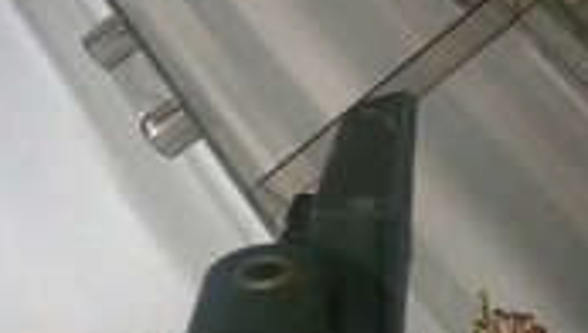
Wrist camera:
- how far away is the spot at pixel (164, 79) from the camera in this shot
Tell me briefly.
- Estimated at 15.4 cm.
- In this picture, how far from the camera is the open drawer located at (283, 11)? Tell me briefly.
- The open drawer located at (283, 11) sits about 20.7 cm away.
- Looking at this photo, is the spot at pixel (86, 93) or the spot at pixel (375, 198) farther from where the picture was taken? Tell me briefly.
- The spot at pixel (86, 93) sits farther back.
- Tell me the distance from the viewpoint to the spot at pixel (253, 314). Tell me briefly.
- It's roughly 6.8 cm from the lens.
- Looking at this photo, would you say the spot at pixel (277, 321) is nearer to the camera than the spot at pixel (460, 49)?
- yes
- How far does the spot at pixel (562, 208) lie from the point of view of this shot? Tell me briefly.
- Estimated at 17.1 cm.
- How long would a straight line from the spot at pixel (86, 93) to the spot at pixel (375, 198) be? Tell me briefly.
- ~15.4 cm
